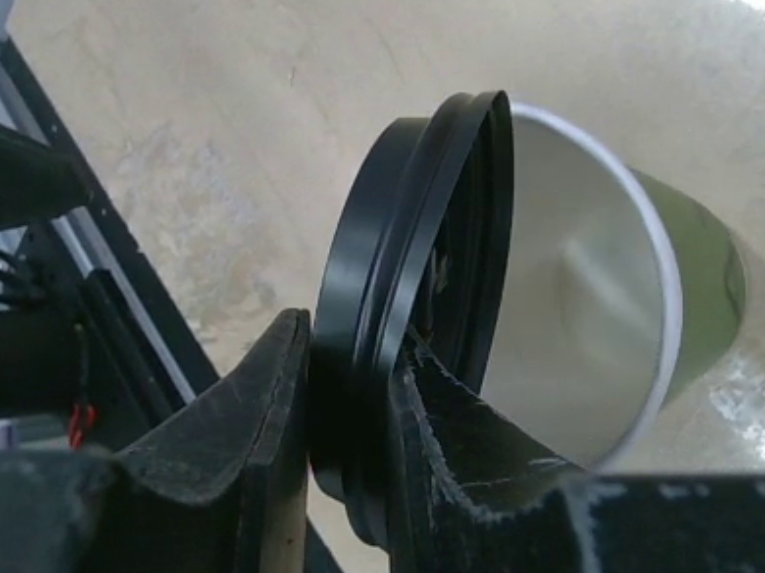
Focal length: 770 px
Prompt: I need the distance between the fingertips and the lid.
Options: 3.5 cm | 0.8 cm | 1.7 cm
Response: 3.5 cm

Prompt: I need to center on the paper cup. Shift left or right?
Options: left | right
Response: right

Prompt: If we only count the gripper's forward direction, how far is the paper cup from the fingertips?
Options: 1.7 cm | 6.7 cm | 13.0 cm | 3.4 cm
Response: 6.7 cm

